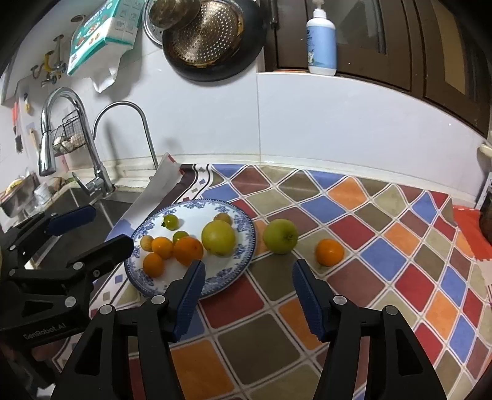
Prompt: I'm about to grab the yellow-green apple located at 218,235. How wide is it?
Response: 4.9 centimetres

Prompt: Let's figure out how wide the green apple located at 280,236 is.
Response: 4.9 centimetres

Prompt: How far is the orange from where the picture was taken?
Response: 22.8 centimetres

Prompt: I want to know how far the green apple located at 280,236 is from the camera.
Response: 24.7 centimetres

